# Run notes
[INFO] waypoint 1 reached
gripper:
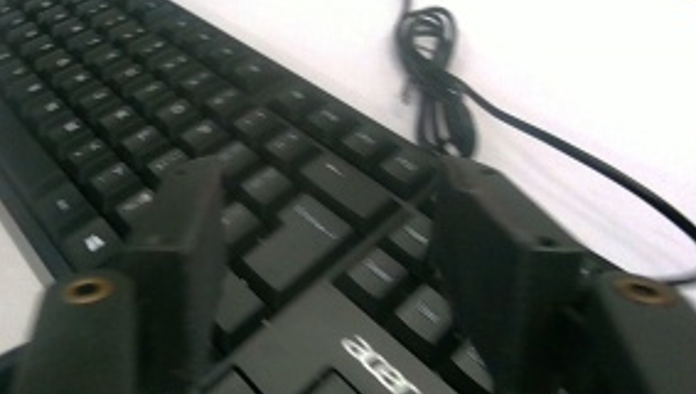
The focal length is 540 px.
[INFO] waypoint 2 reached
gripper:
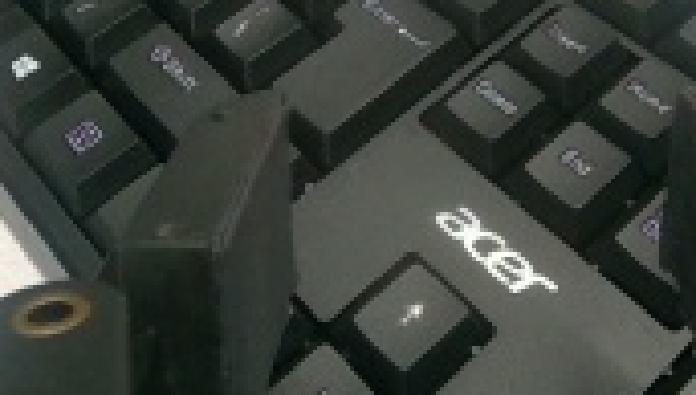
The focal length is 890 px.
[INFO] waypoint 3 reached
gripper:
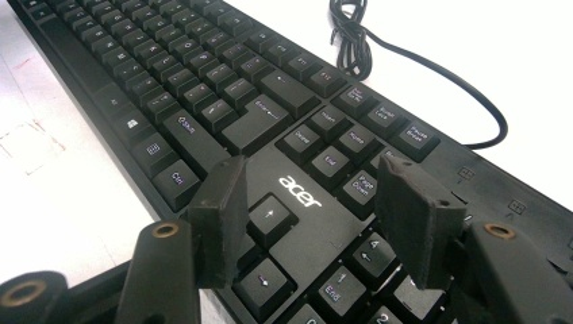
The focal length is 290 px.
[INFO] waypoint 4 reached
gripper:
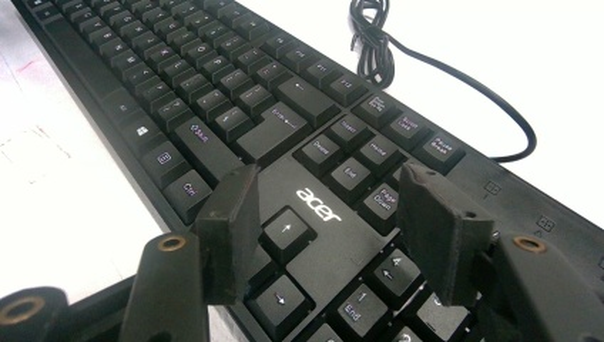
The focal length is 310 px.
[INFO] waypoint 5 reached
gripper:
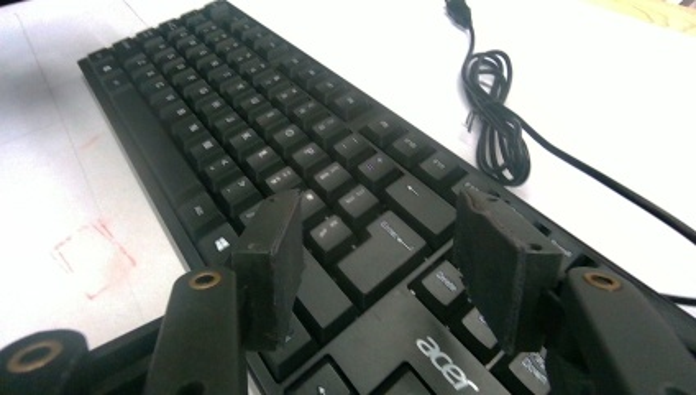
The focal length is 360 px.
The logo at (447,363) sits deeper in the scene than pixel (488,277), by 3.6 centimetres.
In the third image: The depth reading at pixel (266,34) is 19.5 centimetres.
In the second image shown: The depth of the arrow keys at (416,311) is 13.8 centimetres.
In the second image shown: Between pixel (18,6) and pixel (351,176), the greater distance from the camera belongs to pixel (18,6).
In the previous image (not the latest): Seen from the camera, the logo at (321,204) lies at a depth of 13.4 centimetres.
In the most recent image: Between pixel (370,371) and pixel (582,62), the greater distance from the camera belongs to pixel (582,62).
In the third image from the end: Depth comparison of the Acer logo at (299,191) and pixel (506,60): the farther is pixel (506,60).
